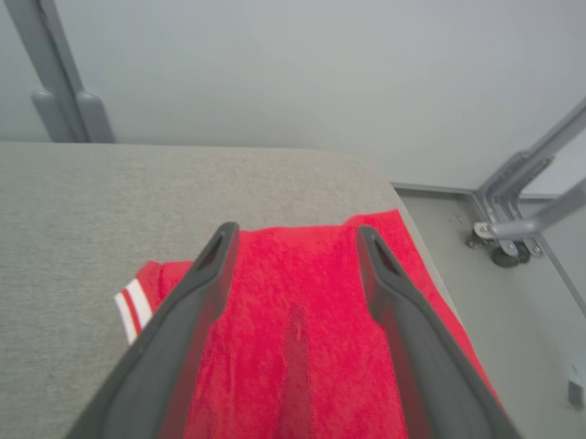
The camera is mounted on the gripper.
What distance is the surface at (x=456, y=358) from the camera at? Report lengths in cm. Just the number.
6.3

Is it the case that the surface at (x=41, y=96) is closer to the camera than the surface at (x=172, y=240)? Return a boolean.
False

Can you estimate how far the surface at (x=30, y=120) is from the surface at (x=172, y=240)? Report lengths in cm. Just the number.
51.4

Estimate depth: the surface at (x=2, y=131). Report lengths in cm. Just the number.
53.7

How far does the camera sit from the surface at (x=237, y=99)? Report lengths in cm. Just the number.
57.0

